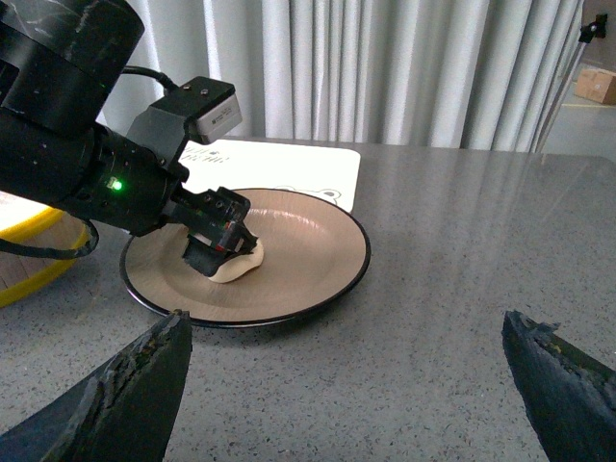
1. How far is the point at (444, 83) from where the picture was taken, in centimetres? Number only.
71.4
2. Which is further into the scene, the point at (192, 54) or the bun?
point at (192, 54)
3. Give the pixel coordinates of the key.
not in frame
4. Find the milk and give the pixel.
not in this picture
